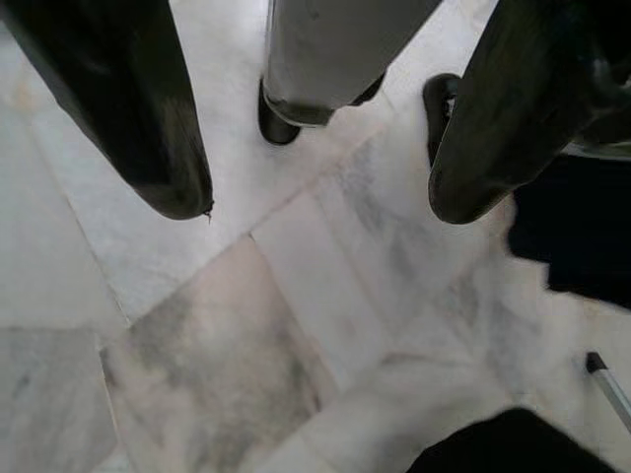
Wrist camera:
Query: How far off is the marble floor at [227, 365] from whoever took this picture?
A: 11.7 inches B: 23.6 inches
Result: B: 23.6 inches
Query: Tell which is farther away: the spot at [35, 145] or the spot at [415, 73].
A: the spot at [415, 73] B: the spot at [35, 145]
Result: A: the spot at [415, 73]
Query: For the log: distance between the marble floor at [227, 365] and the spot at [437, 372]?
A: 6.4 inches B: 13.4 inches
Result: B: 13.4 inches
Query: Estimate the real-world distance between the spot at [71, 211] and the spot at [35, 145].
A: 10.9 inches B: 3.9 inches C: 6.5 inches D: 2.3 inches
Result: B: 3.9 inches
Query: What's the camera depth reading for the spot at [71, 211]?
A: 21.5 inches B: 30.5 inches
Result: A: 21.5 inches
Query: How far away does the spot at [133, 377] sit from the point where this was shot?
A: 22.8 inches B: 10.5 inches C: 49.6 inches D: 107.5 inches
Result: A: 22.8 inches
